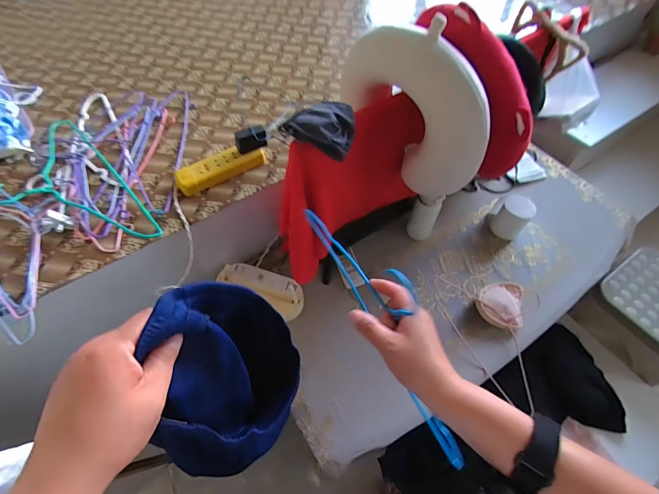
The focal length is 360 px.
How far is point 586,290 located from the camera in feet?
3.451

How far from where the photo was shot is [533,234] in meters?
1.046

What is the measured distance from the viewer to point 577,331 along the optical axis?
1105 millimetres

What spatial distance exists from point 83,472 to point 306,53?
3.874 ft

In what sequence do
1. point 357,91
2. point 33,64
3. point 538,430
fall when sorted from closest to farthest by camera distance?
point 538,430 → point 357,91 → point 33,64

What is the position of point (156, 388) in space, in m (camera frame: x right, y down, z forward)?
(-0.115, 0.094, 0.237)

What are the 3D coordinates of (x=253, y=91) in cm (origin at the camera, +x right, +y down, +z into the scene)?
(-21.5, -43.9, 100.0)

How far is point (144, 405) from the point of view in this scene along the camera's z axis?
0.226 metres

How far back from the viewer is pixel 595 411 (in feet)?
3.013

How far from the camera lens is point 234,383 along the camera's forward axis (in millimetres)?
345

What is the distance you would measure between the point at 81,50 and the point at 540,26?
4.241 feet

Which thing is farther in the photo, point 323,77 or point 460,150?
point 323,77

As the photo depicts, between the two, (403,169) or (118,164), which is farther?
(118,164)

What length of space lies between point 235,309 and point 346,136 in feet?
1.025

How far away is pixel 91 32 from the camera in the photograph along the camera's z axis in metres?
1.175

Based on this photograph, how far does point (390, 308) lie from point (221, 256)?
609mm

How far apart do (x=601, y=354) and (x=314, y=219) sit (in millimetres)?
1065

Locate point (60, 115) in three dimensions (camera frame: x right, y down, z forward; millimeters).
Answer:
(-732, -358, 965)

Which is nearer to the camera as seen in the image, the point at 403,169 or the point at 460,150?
the point at 460,150

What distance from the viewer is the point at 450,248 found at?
3.307 ft

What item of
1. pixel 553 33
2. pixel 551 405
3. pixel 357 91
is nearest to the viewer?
pixel 357 91

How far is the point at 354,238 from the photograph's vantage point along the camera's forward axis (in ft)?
3.204

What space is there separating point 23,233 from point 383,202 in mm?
754
